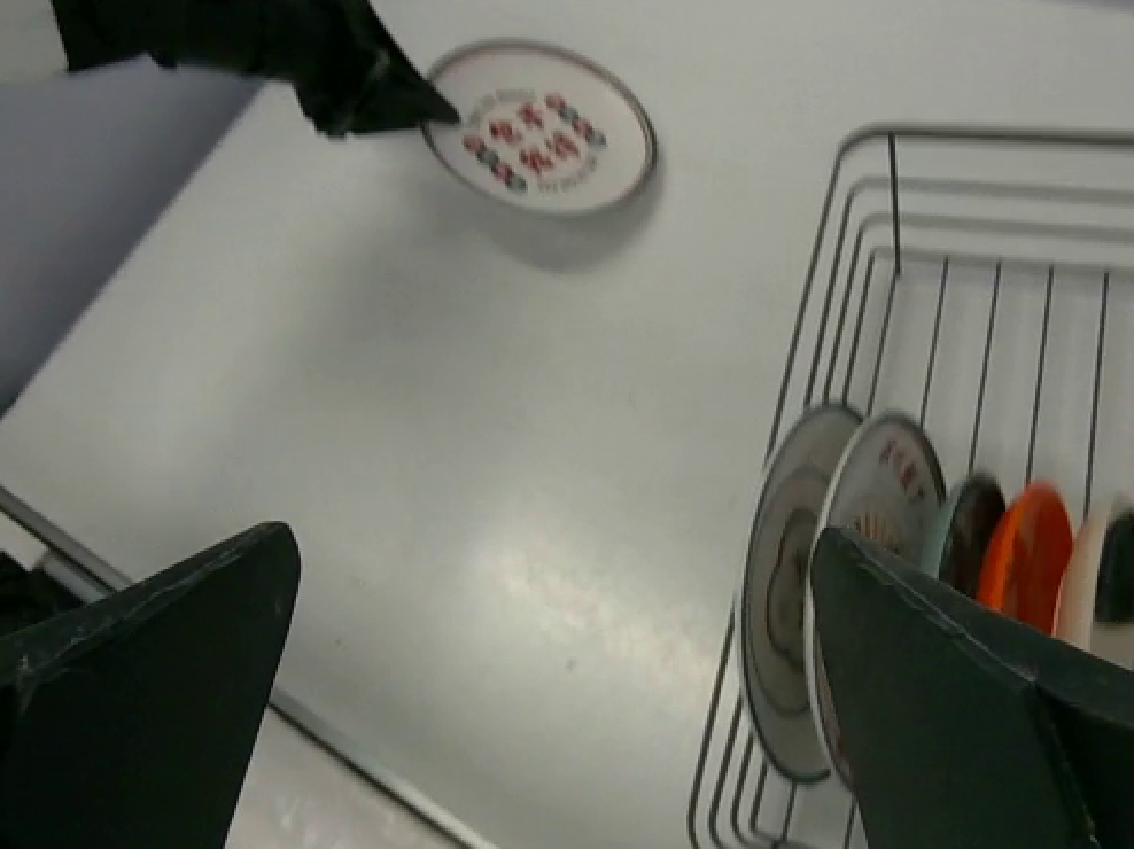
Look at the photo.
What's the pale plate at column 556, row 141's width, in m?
About 0.150m
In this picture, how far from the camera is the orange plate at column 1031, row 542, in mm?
About 385mm
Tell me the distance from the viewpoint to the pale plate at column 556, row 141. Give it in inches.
About 27.1in
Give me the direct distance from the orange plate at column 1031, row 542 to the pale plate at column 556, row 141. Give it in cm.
About 45.9cm
